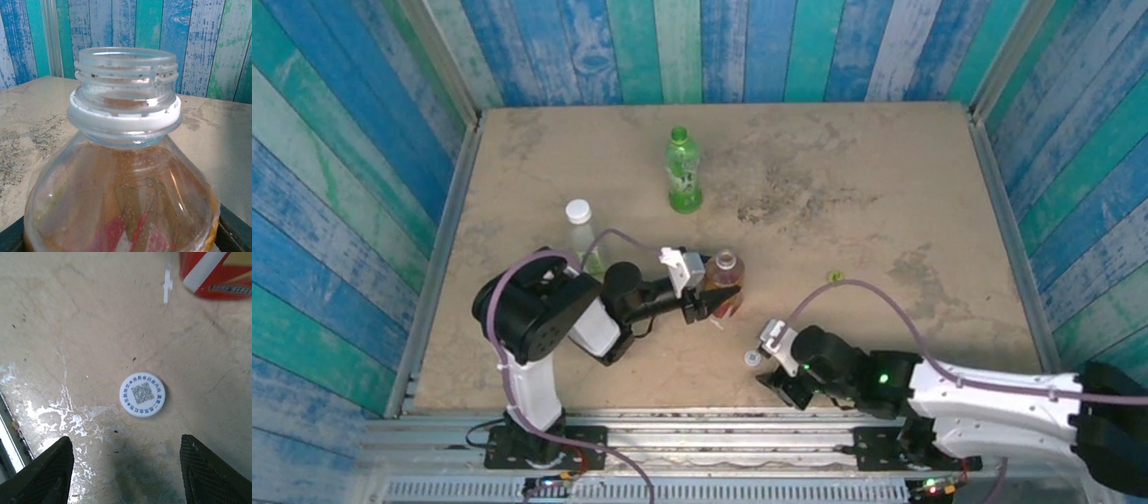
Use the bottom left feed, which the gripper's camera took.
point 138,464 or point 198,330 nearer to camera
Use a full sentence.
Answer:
Comparing point 138,464 with point 198,330, the nearer to the camera is point 138,464.
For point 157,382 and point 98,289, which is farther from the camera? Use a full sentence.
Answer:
Between point 157,382 and point 98,289, the greater distance from the camera belongs to point 98,289.
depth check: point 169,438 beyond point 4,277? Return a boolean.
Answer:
False
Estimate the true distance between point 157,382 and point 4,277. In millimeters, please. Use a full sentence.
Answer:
The distance of point 157,382 from point 4,277 is about 156mm.
